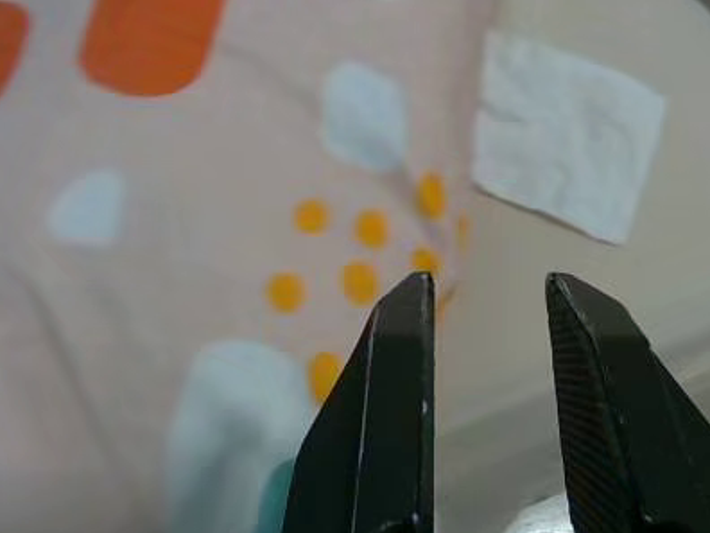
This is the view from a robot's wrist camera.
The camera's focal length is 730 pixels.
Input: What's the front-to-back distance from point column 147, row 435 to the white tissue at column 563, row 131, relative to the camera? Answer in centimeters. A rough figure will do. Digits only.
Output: 14
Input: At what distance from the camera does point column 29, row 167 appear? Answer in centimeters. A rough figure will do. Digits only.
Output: 25
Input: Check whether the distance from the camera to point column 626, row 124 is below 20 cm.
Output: Nope.
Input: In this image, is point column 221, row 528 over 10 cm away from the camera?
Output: Yep.
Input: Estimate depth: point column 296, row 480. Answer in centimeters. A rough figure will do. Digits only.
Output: 8
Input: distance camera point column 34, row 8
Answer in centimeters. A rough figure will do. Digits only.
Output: 27
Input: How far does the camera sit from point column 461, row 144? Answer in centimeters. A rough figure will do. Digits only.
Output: 28
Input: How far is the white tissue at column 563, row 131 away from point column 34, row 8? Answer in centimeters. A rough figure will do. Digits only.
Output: 25
